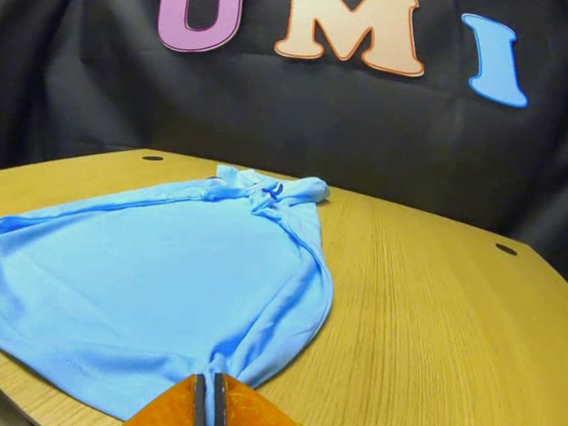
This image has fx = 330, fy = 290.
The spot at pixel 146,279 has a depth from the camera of 9 inches.
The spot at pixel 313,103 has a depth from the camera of 29 inches.
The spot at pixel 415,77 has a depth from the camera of 26 inches.
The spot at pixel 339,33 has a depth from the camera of 26 inches.
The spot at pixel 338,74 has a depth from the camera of 27 inches.
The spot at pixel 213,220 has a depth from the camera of 15 inches.
